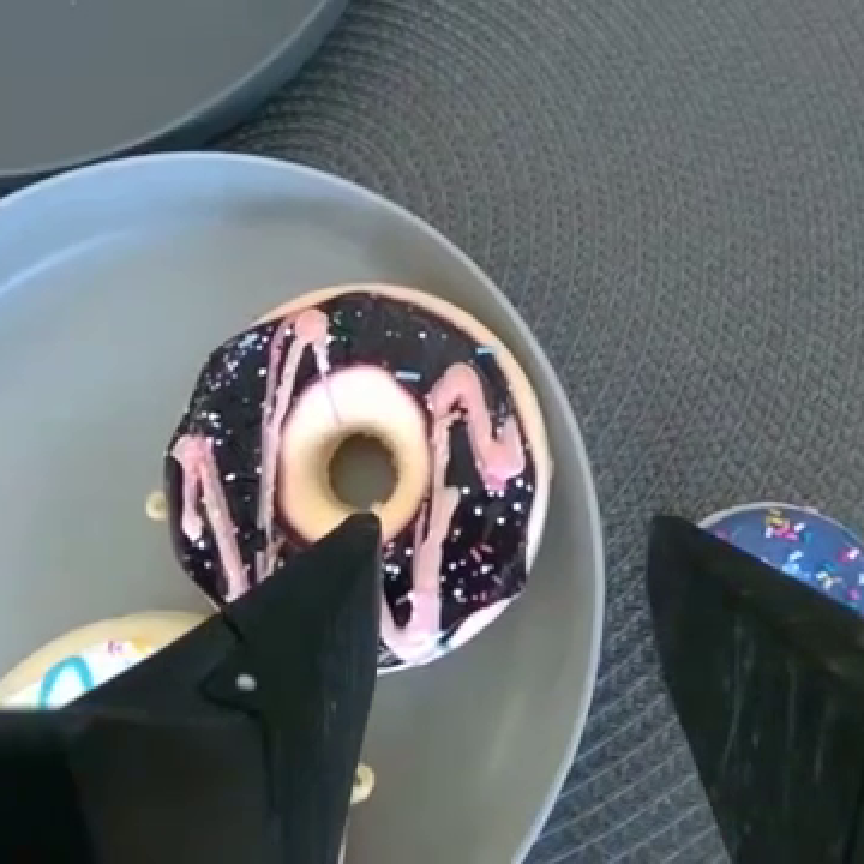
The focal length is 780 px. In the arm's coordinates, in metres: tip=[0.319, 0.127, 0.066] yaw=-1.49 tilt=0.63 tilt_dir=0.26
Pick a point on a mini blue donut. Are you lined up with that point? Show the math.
Mini blue donut: pixel (798, 541)
Spot straight below the gripper: (540, 590)
Gap right in the image ~ 0.052 m
Gap up in the image ~ 0.010 m
Image right, in the arm's axes = (cos(yaw), sin(yaw)) = (cos(-1.49), sin(-1.49)) = (0.081, -0.997)
Image up, in the arm's axes = (-sin(yaw), cos(yaw)) = (0.997, 0.081)
Move = gap right * image right + gap up * image up = 0.052 * (0.081, -0.997) + 0.010 * (0.997, 0.081) = (0.014, -0.051) m
Target = tip + move = (0.319, 0.127) + (0.014, -0.051) = (0.333, 0.076) m
Length of the move = sqrt(0.014**2 + (-0.051)**2) = 0.053 m
Lined up (within 0.02 m)? 0.053 >= 0.02, so no
